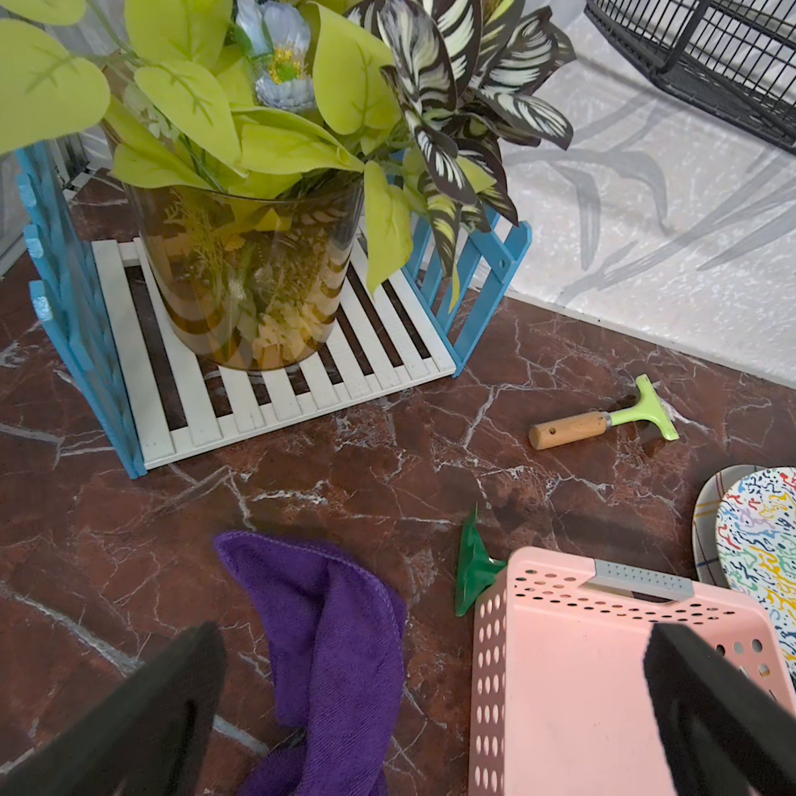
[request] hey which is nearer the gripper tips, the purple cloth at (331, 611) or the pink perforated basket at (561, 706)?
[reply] The purple cloth.
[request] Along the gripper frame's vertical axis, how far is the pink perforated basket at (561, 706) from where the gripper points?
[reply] Down 249 mm.
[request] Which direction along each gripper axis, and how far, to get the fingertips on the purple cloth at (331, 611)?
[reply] Left 65 mm, down 159 mm, forward 136 mm.
